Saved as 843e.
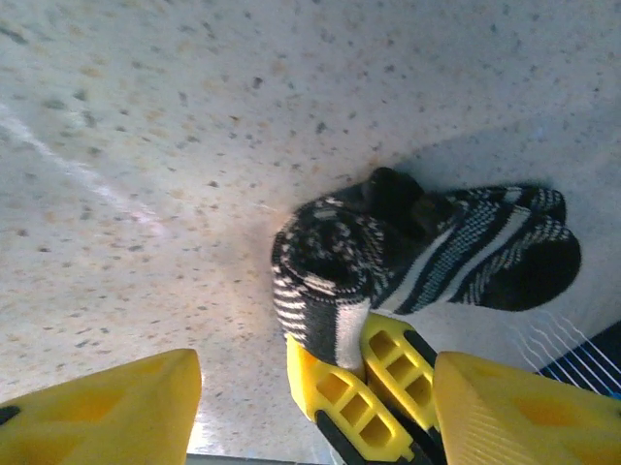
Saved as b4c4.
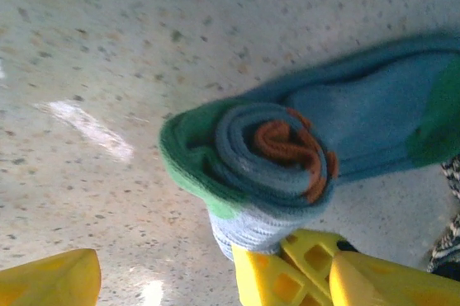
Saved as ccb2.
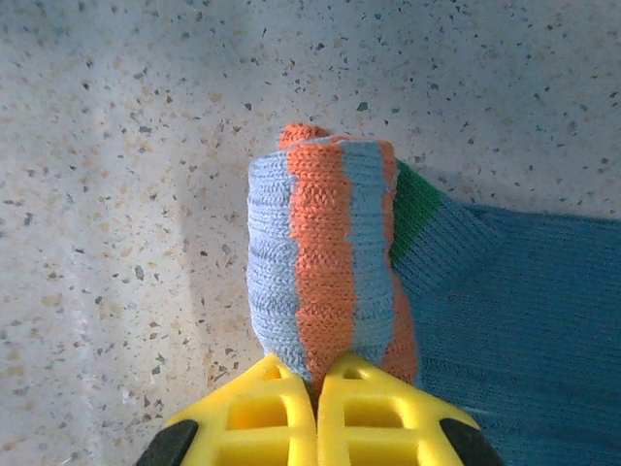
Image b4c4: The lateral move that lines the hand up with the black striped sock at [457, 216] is 240 millimetres right.
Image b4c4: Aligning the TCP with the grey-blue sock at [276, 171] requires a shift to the right.
